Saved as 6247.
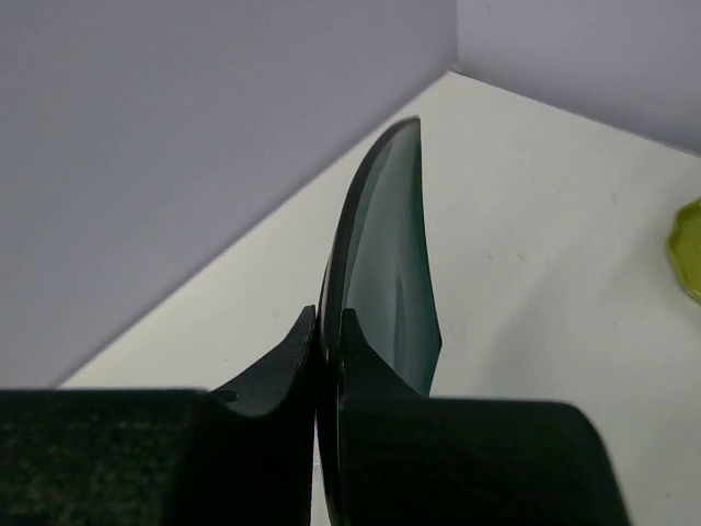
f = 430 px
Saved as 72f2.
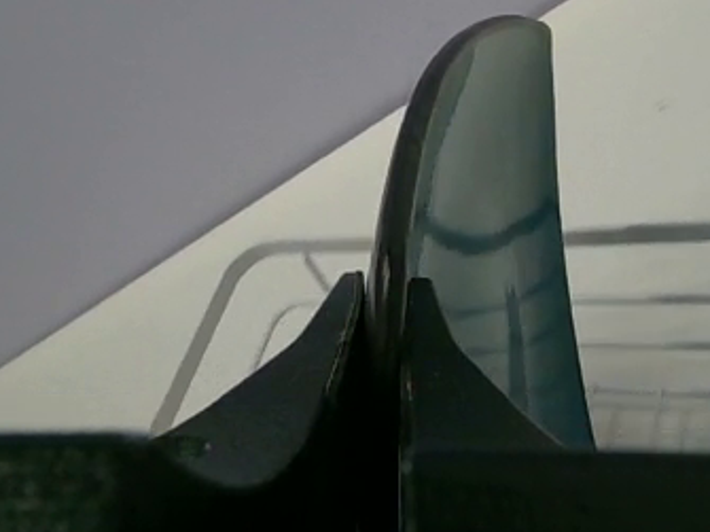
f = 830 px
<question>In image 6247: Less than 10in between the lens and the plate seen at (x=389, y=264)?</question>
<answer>yes</answer>
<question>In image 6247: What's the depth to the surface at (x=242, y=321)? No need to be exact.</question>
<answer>22in</answer>
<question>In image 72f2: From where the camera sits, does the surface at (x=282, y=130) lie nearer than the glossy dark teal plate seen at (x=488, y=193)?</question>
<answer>no</answer>
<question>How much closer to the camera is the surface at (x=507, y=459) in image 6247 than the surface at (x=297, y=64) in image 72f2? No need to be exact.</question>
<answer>20in</answer>
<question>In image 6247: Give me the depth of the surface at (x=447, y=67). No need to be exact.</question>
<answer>30in</answer>
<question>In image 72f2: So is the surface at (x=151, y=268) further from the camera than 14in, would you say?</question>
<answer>yes</answer>
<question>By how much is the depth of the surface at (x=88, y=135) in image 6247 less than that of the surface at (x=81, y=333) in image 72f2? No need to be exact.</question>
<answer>8in</answer>
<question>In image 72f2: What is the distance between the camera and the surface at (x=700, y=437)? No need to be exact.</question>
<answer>14in</answer>
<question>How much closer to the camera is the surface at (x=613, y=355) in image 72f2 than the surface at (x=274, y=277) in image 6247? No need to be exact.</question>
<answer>7in</answer>
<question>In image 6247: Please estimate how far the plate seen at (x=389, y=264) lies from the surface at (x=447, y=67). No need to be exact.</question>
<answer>27in</answer>
